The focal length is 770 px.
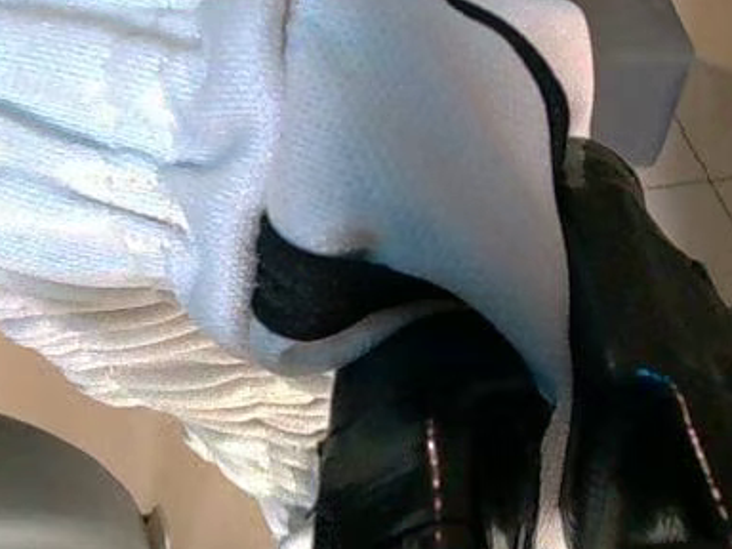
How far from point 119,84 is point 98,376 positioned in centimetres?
6.2

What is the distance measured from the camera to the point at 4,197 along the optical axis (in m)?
0.093

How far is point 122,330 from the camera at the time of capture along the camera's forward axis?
119 mm

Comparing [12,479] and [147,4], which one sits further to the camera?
[12,479]

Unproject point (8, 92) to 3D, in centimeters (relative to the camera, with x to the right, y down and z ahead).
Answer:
(-4.0, -2.1, 9.1)

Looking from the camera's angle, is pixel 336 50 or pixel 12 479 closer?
pixel 336 50

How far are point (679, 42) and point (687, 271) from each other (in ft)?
2.706

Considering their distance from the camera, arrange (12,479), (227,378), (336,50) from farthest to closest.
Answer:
(12,479) → (227,378) → (336,50)

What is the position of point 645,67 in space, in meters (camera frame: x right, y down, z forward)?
(0.295, -0.218, 0.775)

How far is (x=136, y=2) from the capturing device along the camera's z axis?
86mm

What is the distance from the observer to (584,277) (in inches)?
2.50

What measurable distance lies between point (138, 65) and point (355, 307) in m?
0.037

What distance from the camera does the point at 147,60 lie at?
0.261 ft

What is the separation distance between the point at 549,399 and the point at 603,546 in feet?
0.056

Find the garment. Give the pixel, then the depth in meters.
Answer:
[195,147], 0.073 meters

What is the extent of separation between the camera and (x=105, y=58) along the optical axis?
0.083 m

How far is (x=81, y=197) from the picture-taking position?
0.292 feet

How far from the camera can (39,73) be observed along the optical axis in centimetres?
8.8
